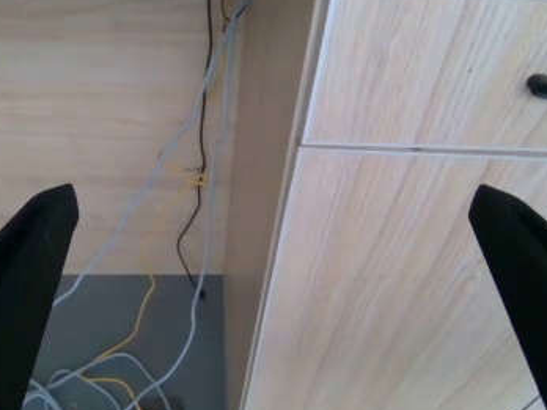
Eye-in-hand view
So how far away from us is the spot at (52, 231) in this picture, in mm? 108 mm from the camera.
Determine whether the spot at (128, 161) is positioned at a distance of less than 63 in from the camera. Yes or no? yes
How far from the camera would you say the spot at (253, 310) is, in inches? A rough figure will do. I'd say 24 in.
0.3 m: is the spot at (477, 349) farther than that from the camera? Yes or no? yes
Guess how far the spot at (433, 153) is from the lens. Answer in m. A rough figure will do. About 0.41 m.
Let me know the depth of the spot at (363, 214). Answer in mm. The camera is 454 mm from the spot at (363, 214).
